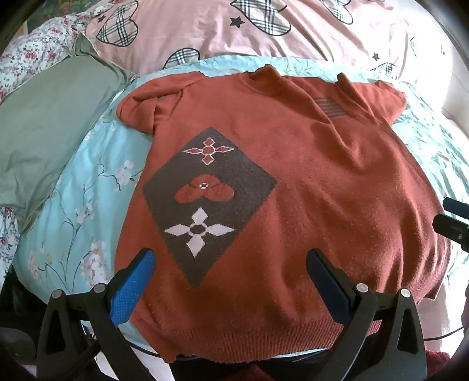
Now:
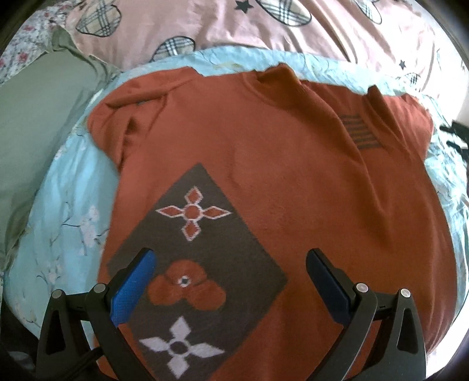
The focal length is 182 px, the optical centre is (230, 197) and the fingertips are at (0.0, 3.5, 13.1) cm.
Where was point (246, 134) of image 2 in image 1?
[243, 110]
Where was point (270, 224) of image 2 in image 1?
[262, 154]
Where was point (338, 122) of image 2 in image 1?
[311, 100]
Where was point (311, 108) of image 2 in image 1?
[290, 93]
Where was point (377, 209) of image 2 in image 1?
[344, 147]
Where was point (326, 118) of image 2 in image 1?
[301, 98]
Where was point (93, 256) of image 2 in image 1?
[127, 189]
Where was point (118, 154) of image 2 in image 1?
[151, 125]
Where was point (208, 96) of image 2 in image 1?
[213, 89]
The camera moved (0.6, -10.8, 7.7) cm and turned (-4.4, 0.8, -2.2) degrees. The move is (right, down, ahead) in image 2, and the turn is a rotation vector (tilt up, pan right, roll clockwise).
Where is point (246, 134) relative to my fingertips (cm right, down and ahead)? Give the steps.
Match in image 1: (243, 110)
Lens distortion: too large to triangulate
Depth by eye ≈ 23.8 cm
Right of the camera ≈ 2.2 cm
Down from the camera ≈ -8.6 cm
Offset = (right, down, depth) - fingertips = (2.2, -8.6, 23.8) - (0.0, 3.5, 13.1) = (2.2, -12.1, 10.7) cm
If I closed now, would that point be between the fingertips? no
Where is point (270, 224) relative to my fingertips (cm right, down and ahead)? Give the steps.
Match in image 1: (262, 154)
Lens distortion: small
With the camera's turn undone = (262, 154) rotated by (4.4, -0.8, 2.2) degrees = (262, 140)
Disparity in y = 140 - 224 = -84 px
Pixels from centre = 140 - 197 = -57 px
Depth = (focal length · move down - pixels from centre · move ahead) / disparity = (182 · (-10.8) - (-57) · 7.7) / (-84) = (-1965.6 - (-438.9)) / (-84) = -1526.7 / (-84) = 18.2 cm
Right of the camera = (x - centre x) · depth / focal length = (270 - 230) · 18.2 / 182 = 4.0 cm
Down from the camera = (y - centre y) · depth / focal length = (224 - 197) · 18.2 / 182 = 2.7 cm
Offset = (right, down, depth) - fingertips = (4.0, 2.7, 18.2) - (0.0, 3.5, 13.1) = (4.0, -0.8, 5.1) cm
If I closed now, would that point be between the fingertips? no
